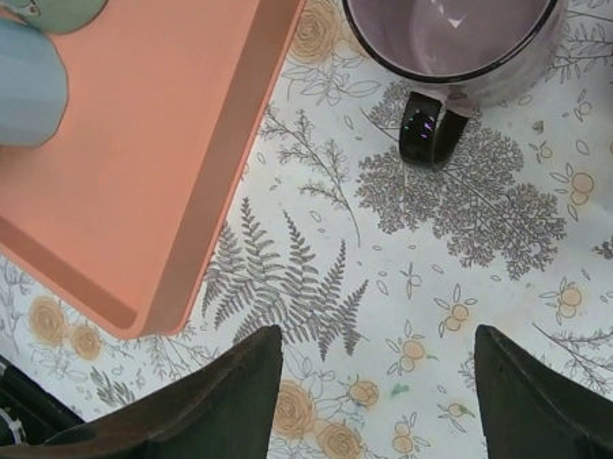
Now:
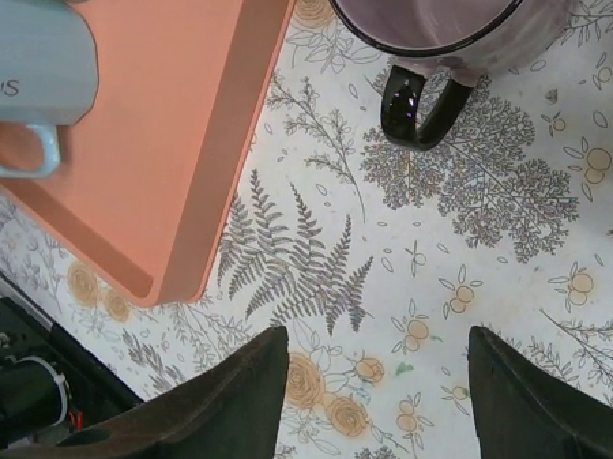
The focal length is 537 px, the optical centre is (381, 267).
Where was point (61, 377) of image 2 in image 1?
[17, 424]
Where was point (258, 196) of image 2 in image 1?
[248, 224]
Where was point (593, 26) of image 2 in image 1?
[573, 66]
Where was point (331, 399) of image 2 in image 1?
[323, 426]
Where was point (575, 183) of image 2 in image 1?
[562, 204]
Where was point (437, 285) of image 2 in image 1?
[433, 305]
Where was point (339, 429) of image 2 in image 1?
[332, 457]
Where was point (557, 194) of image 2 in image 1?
[546, 215]
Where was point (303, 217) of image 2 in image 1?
[296, 243]
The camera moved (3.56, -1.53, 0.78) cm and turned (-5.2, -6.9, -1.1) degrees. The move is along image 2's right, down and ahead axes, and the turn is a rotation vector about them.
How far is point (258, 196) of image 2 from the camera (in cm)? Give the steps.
Same point in image 1: (248, 224)
Lens distortion: small
Without the rotation = (248, 224) rotated by (5.2, 6.9, 1.1) degrees = (315, 174)
Parallax in x = 315 − 258 = 57 px
Pixels from centre = 315 − 381 = -66 px
Depth = (focal length × move right − pixels from centre × move ahead) ÷ parallax = (537 × 3.56 − (-66) × 0.78) ÷ 57 = (1911.72 − (-51.48)) ÷ 57 = 1963.2 ÷ 57 = 34.4 cm
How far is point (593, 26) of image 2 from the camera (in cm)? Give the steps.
Same point in image 1: (573, 66)
Lens distortion: small
Without the rotation = (573, 66) rotated by (5.2, 6.9, 1.1) degrees = (664, 0)
Parallax in x = 664 − 593 = 71 px
Pixels from centre = 664 − 381 = 283 px
Depth = (focal length × move right − pixels from centre × move ahead) ÷ parallax = (537 × 3.56 − 283 × 0.78) ÷ 71 = (1911.72 − 220.74) ÷ 71 = 1690.98 ÷ 71 = 23.8 cm
